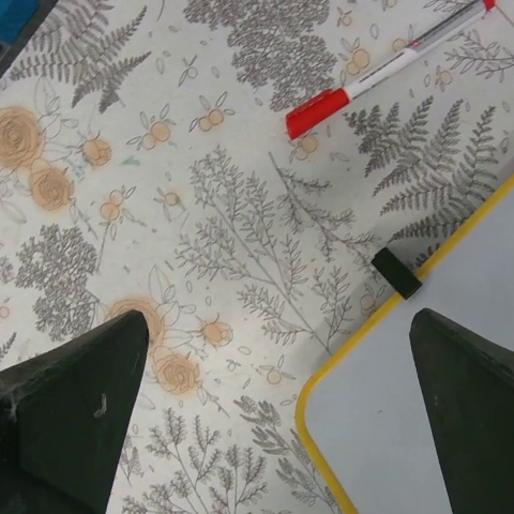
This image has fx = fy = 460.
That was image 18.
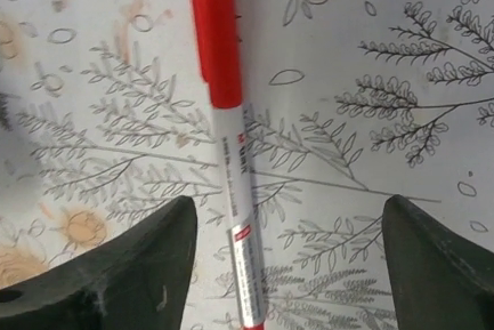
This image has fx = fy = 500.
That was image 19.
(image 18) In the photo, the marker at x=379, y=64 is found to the right of the gripper.
